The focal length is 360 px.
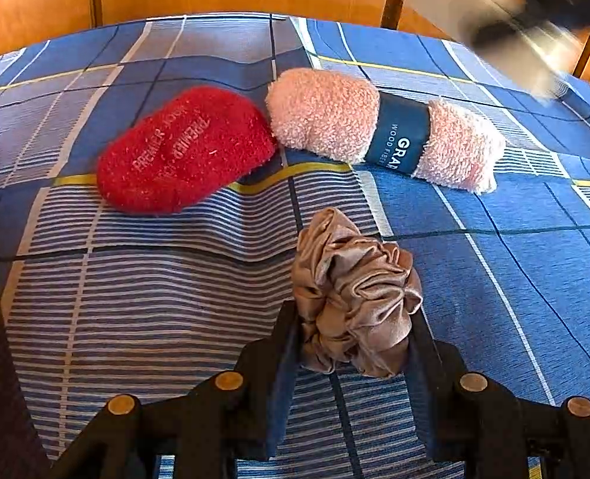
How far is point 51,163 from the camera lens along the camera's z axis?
0.171 meters

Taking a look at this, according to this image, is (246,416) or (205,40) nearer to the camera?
(246,416)

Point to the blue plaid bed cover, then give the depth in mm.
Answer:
(559,255), 154 mm

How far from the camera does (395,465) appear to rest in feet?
0.296

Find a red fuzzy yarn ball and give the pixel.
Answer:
(181, 150)

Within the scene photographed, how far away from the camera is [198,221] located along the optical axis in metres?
0.151

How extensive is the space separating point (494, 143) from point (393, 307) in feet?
0.378

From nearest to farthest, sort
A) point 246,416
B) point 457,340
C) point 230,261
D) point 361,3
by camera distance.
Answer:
point 246,416
point 457,340
point 230,261
point 361,3

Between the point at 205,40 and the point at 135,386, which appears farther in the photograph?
the point at 205,40

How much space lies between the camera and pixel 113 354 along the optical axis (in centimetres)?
10.8

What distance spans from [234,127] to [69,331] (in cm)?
11.3

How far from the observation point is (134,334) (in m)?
0.114

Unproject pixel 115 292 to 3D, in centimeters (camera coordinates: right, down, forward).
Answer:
(-6.8, 2.0, 12.4)

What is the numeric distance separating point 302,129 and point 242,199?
43mm

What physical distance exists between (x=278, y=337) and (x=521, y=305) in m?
0.106

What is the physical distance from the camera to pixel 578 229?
0.172 meters

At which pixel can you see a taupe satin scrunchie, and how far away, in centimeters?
(355,299), 9.8 centimeters

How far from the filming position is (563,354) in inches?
4.49

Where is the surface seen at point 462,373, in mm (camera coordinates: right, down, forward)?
(39, 33, 76)

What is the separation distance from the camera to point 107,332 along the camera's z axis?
0.113 meters

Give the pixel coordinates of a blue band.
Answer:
[382,130]
